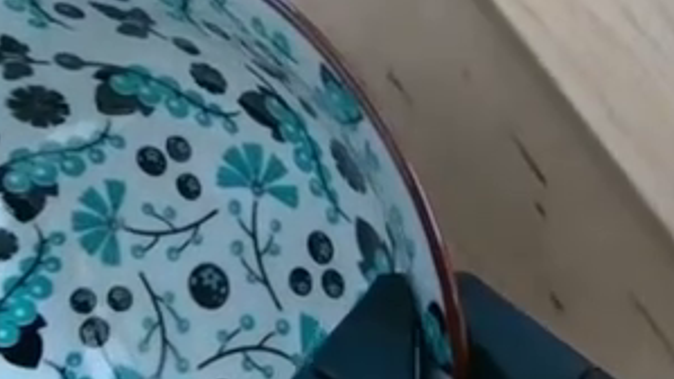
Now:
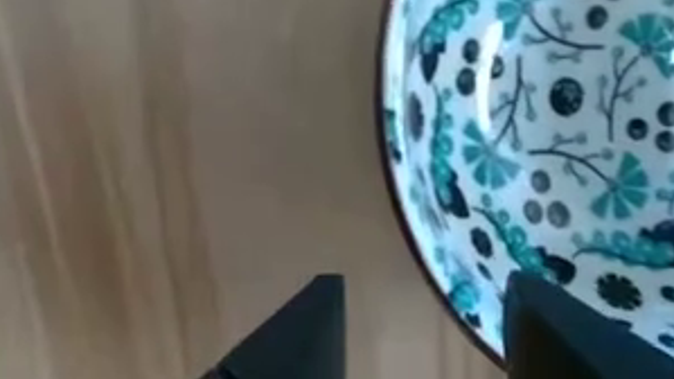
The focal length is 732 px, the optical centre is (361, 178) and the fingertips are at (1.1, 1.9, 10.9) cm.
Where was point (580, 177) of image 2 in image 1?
[263, 368]
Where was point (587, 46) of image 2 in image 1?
[200, 220]
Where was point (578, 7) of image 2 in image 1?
[158, 189]
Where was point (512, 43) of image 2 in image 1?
[125, 265]
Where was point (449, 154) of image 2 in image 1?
out of view
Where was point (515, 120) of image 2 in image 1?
[169, 341]
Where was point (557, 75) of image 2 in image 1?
[188, 268]
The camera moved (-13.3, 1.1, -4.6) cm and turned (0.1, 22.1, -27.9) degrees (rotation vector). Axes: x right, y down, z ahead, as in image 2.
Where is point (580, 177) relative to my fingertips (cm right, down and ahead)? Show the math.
Match in image 1: (263, 368)
Lens distortion: small
Without the rotation = (263, 368) rotated by (-0.1, -22.1, 27.9) degrees = (-143, 246)
Parallax in x = -143 - 580 = -723 px
Pixels from centre = -143 - 361 = -504 px
Depth = (focal length × move right - pixels from centre × move ahead) / parallax = (732 × (-13.3) - (-504) × (-4.6)) / (-723) = (-9735.6 - 2318.4) / (-723) = -12054 / (-723) = 16.7 cm
Right of the camera = (x - centre x) × depth / focal length = (580 - 361) × 16.7 / 732 = 5.0 cm
Down from the camera = (y - centre y) × depth / focal length = (177 - 178) × 16.7 / 732 = 0.0 cm
Offset = (right, down, depth) - fingertips = (5.0, 0.0, 16.7) - (1.1, 1.9, 10.9) = (3.9, -1.9, 5.8) cm
Between the fingers? no
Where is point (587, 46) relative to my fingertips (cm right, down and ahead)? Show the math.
Match in image 1: (200, 220)
Lens distortion: small
Without the rotation = (200, 220) rotated by (-0.1, -22.1, 27.9) degrees = (-131, 57)
Parallax in x = -131 - 587 = -718 px
Pixels from centre = -131 - 361 = -492 px
Depth = (focal length × move right - pixels from centre × move ahead) / parallax = (732 × (-13.3) - (-492) × (-4.6)) / (-718) = (-9735.6 - 2263.2) / (-718) = -11998.8 / (-718) = 16.7 cm
Right of the camera = (x - centre x) × depth / focal length = (587 - 361) × 16.7 / 732 = 5.2 cm
Down from the camera = (y - centre y) × depth / focal length = (46 - 178) × 16.7 / 732 = -3.0 cm
Offset = (right, down, depth) - fingertips = (5.2, -3.0, 16.7) - (1.1, 1.9, 10.9) = (4.1, -4.9, 5.8) cm
Between the fingers? no
